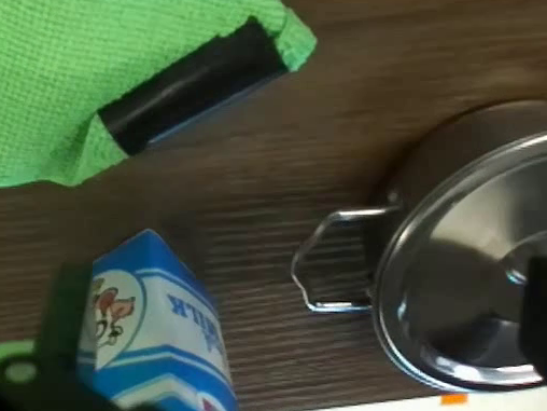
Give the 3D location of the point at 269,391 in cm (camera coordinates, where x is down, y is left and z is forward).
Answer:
(7.3, 0.2, 31.3)

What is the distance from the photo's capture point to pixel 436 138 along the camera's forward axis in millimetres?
253

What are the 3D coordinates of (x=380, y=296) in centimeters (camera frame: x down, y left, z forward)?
(2.8, -3.2, 24.8)

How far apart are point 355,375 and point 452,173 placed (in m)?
0.12

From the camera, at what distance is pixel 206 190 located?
0.830 feet

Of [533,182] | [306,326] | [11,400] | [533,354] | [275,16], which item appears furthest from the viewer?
[306,326]

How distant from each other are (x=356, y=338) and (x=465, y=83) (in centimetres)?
10.7

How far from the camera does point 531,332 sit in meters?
0.17

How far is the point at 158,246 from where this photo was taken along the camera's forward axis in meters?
0.25

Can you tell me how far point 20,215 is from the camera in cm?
24.9

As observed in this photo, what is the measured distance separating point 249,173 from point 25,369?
0.485 ft

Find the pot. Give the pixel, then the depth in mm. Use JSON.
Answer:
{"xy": [464, 148], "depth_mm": 239}

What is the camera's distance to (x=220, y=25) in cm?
21.1

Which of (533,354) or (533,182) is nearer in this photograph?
(533,354)

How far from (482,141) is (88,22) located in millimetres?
118

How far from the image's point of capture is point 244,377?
306mm

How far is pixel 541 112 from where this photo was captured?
0.817 ft

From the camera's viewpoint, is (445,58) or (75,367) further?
(445,58)
